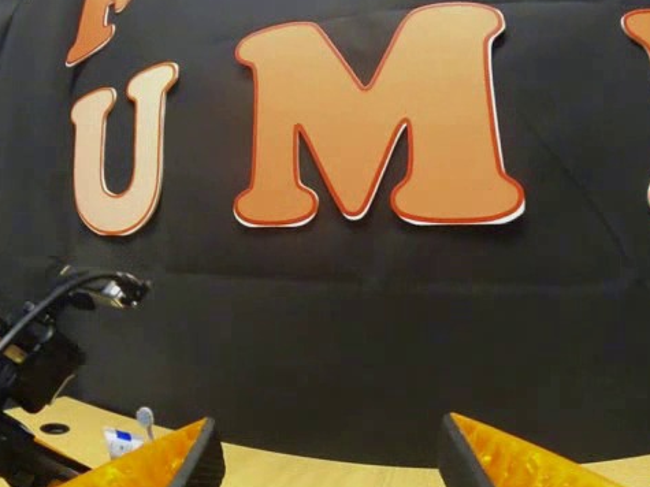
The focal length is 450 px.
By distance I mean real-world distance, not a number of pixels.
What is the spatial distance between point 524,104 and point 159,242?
21.20 inches

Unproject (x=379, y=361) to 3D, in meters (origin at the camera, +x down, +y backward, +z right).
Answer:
(0.163, -0.512, 0.066)

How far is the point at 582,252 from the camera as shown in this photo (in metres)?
0.408

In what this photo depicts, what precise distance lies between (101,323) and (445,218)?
1.997 feet

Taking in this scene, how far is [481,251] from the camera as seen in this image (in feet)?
1.485

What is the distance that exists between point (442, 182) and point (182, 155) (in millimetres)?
369

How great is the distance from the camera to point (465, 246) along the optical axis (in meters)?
0.459

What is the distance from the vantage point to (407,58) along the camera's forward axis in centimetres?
46.3

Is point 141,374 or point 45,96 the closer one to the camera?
point 141,374

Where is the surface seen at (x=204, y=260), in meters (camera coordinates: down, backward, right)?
(0.028, -0.596, -0.168)

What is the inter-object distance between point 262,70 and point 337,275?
0.320m

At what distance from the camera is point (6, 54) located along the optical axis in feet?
2.516

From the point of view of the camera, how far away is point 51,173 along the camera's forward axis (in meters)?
0.769

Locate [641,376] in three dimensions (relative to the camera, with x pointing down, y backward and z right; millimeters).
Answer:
(178, -390, 367)

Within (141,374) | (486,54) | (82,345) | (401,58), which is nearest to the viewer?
(486,54)

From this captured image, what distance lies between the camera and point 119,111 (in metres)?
0.666

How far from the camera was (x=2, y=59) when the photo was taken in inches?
30.21

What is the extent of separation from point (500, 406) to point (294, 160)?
0.421 meters

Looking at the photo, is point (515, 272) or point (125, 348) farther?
point (125, 348)

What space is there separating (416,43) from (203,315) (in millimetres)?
498

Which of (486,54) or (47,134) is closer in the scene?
(486,54)

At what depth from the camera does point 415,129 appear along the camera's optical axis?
18.29 inches

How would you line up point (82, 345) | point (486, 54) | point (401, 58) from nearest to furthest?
point (486, 54)
point (401, 58)
point (82, 345)
